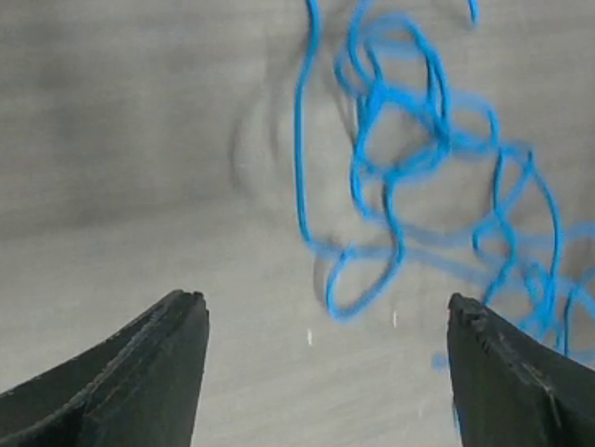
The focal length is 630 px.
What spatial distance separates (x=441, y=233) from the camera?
0.746 ft

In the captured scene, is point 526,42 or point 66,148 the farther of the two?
point 526,42

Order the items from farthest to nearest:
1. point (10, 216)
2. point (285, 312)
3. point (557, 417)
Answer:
point (285, 312) > point (10, 216) > point (557, 417)

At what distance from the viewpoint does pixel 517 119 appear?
0.225m

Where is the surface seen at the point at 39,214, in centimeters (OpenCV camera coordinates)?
(-6.7, -0.2, 16.9)

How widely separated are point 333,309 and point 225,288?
4.1 cm

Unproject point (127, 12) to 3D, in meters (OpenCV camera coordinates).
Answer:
(-0.042, -0.053, 0.162)

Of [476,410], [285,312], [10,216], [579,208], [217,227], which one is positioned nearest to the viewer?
[476,410]

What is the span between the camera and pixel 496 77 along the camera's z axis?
215mm

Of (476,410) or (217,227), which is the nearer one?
(476,410)

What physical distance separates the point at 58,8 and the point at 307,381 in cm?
14.1

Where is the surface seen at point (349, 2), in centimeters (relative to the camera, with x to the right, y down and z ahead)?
(1.5, -6.5, 18.5)

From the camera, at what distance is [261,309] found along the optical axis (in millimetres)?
206

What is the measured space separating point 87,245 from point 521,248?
0.163 metres

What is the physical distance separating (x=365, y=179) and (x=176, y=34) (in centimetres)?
7.5

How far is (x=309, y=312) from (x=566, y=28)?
0.449 ft

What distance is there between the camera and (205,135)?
0.590 feet

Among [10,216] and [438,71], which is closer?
[10,216]

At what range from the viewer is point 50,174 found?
167 mm

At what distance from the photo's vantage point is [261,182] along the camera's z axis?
19.2 centimetres

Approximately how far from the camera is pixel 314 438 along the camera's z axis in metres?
0.233

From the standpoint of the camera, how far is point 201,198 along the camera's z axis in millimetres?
186

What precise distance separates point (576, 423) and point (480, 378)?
0.044 meters
